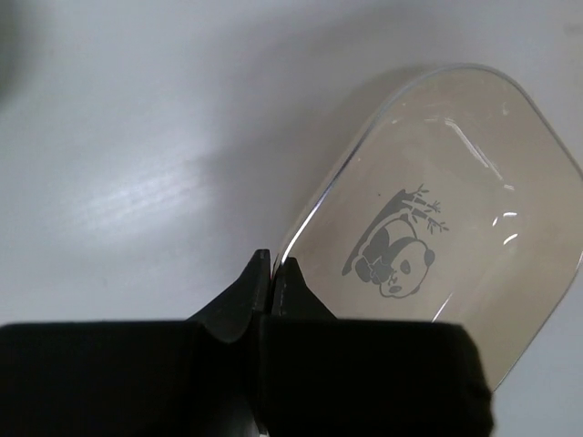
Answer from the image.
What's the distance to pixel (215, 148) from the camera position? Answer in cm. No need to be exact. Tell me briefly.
About 17 cm.

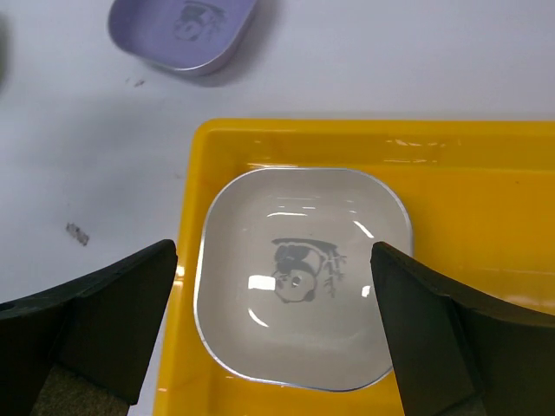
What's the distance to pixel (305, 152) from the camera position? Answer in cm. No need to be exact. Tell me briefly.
About 28 cm.

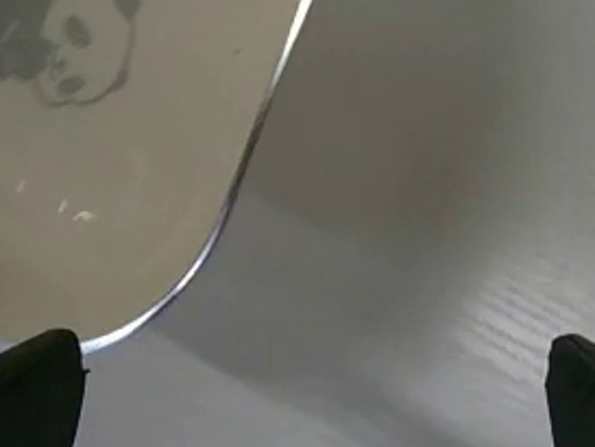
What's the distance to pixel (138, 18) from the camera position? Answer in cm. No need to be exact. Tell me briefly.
About 20 cm.

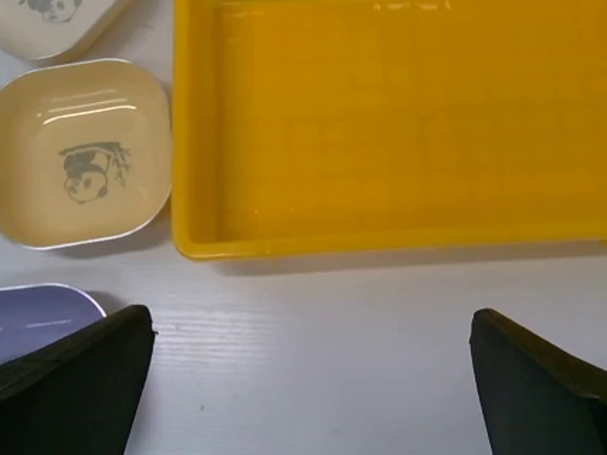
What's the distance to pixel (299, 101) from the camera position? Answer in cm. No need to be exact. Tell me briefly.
About 46 cm.

